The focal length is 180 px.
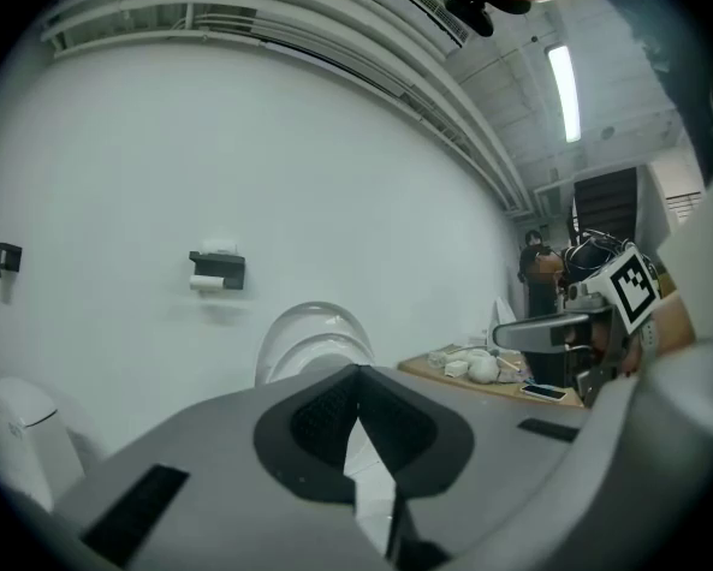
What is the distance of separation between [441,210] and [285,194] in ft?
3.816

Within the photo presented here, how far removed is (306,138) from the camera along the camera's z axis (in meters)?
0.720

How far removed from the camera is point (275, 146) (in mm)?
642

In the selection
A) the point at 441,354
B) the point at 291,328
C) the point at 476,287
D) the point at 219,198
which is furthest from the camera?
the point at 476,287

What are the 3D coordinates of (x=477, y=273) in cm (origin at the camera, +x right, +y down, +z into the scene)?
(117.3, -11.0, 156.9)

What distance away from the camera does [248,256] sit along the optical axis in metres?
0.583

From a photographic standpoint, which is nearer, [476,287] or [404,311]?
[404,311]

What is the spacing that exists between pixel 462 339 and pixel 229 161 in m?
1.794

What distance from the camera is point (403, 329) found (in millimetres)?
950

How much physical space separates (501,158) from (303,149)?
223.2 cm

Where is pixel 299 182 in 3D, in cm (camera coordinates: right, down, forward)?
(-24.4, -44.7, 69.9)

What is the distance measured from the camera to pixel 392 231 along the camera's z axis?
0.963m

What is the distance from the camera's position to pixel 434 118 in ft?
4.179

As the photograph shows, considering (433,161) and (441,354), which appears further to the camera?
(433,161)

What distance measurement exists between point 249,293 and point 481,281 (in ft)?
6.265

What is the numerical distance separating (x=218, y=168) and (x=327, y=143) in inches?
21.53

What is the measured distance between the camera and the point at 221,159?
524 millimetres

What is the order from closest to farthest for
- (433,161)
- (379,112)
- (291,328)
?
(291,328) < (379,112) < (433,161)

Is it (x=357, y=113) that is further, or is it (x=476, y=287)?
(x=476, y=287)

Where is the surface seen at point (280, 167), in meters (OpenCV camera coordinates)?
(-0.322, -0.501, 0.655)

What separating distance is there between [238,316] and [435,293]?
1.088 meters

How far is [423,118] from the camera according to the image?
1.204 m

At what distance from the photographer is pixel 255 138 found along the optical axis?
592 mm
